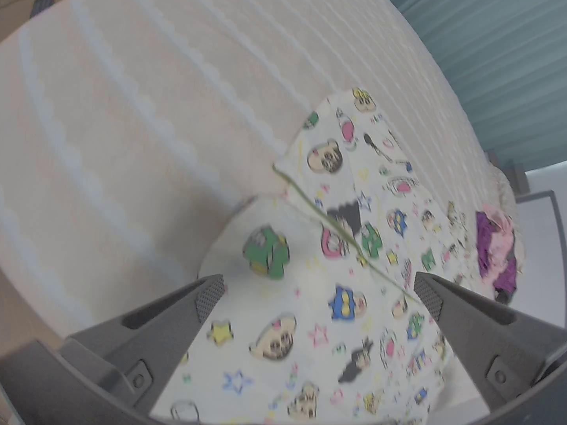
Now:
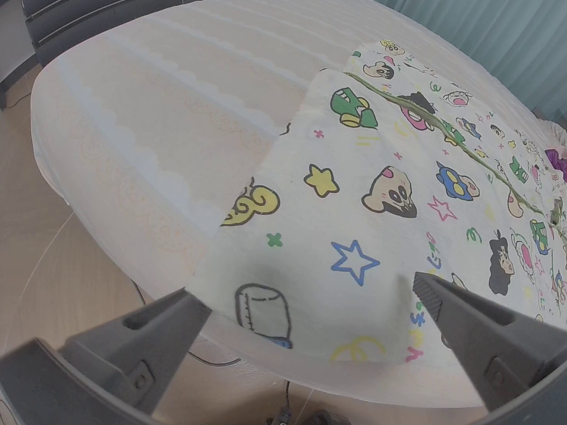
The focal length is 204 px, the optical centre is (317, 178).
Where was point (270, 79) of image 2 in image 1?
[187, 192]
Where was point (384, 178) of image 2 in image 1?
[272, 329]
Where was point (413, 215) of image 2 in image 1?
[286, 354]
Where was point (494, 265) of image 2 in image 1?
[349, 367]
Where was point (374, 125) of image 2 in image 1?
[282, 269]
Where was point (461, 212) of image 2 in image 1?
[337, 333]
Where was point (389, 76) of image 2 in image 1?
[335, 167]
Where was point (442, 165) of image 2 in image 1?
[341, 287]
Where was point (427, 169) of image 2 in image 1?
[322, 298]
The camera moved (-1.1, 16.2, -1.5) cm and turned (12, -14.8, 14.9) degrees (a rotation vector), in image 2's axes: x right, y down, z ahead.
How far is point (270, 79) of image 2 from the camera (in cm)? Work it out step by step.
In image 1: (187, 192)
Lens distortion: too large to triangulate
Depth by eye: about 18.1 cm
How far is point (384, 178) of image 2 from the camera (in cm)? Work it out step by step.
In image 1: (272, 329)
Lens distortion: too large to triangulate
Depth by eye: about 13.9 cm
